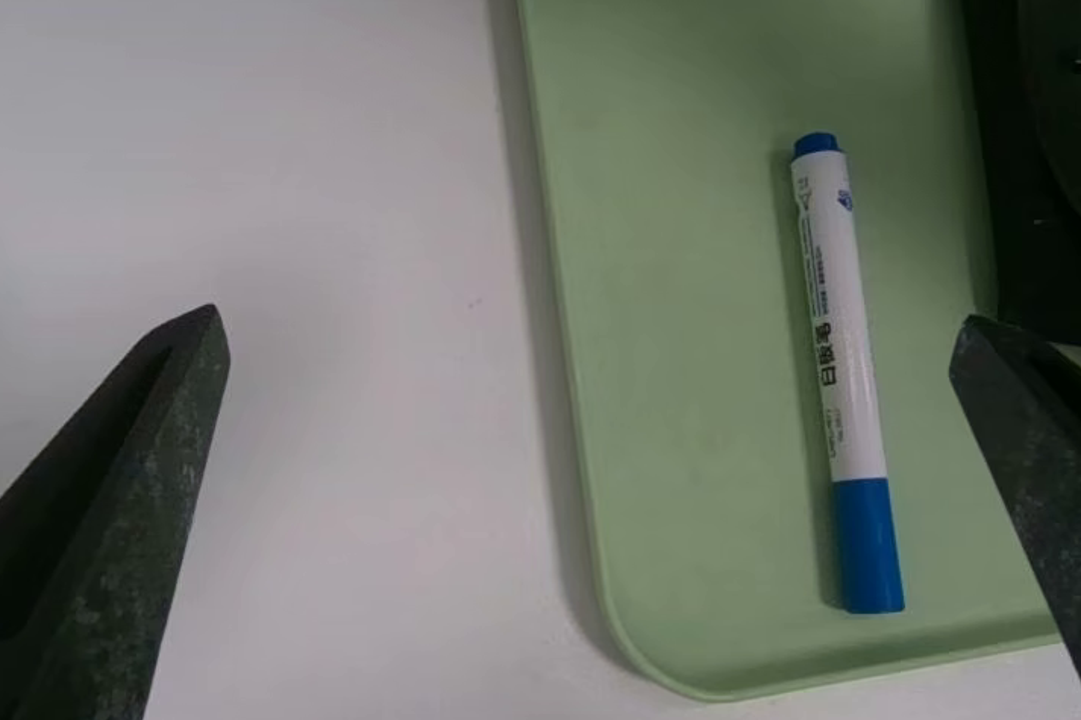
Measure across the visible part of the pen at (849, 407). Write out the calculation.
True size ≈ 14.3 cm
Edges: (817, 132), (873, 612)
Apparent size = √((873 - 817)² + (612 - 132)²) = 483 px
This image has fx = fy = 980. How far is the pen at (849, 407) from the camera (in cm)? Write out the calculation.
Distance = focal length × true size / apparent size = 980 × 14.3 / 483 = 29.0 cm
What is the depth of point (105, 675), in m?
0.085
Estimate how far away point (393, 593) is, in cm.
26.3
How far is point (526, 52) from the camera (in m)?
0.296
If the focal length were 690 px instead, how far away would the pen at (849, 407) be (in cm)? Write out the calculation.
Distance = focal length × true size / apparent size = 690 × 14.3 / 483 = 20.4 cm
